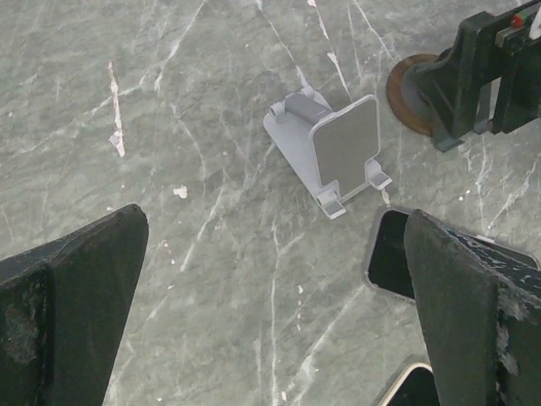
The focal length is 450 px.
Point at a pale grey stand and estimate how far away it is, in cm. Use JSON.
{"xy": [327, 140], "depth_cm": 33.9}
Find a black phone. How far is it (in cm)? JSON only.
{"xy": [388, 276], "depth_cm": 37.8}
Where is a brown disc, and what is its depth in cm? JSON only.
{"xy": [416, 123], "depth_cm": 43.4}
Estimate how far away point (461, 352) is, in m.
0.10
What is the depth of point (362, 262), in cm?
39.0
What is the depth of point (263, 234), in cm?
39.3
